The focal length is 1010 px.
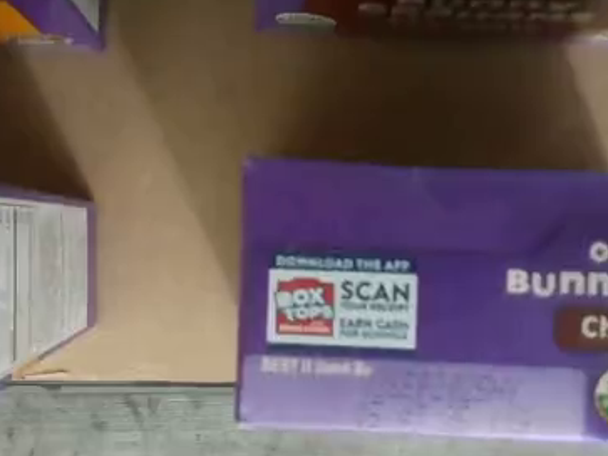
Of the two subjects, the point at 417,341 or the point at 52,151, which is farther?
the point at 52,151

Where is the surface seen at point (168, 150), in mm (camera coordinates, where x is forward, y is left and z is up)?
(367, 50, 29)

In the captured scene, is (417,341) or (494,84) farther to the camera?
(494,84)

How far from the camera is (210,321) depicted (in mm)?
370

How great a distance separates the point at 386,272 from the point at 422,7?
161 millimetres

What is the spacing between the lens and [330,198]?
170 mm

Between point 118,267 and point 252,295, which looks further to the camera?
point 118,267

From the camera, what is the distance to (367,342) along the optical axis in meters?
0.170

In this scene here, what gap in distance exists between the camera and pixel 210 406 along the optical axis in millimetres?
439

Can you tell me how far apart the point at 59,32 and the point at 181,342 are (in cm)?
12.0

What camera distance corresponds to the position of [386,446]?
443mm

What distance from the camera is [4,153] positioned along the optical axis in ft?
1.190

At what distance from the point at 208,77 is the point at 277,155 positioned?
0.038 metres

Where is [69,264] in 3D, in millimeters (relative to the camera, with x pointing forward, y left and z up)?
(311, 73, -11)

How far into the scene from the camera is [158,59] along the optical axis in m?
0.365

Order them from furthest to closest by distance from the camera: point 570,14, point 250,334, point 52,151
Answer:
point 52,151 → point 570,14 → point 250,334

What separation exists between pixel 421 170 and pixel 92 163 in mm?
217

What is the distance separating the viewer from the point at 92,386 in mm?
437

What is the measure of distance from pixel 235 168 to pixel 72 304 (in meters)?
0.084

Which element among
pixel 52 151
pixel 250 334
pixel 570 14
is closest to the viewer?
pixel 250 334

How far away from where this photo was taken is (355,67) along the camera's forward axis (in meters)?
0.369

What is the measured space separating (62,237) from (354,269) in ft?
0.510

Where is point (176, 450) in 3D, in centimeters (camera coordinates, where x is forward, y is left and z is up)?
(43.8, 5.5, -9.6)
